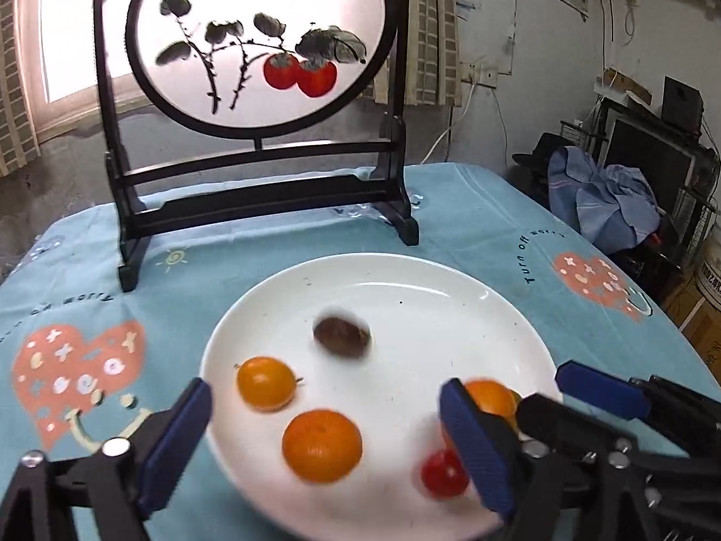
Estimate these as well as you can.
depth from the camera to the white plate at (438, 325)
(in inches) approximately 10.8 in
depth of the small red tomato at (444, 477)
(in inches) approximately 5.8 in
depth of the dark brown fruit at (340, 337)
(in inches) approximately 9.3 in
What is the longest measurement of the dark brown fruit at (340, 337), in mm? approximately 42 mm
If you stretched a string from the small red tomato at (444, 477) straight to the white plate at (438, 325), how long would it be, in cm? approximately 14.9 cm
